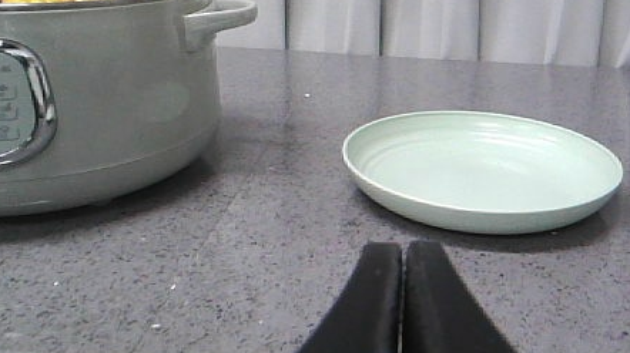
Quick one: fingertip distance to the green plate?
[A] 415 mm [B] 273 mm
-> [A] 415 mm
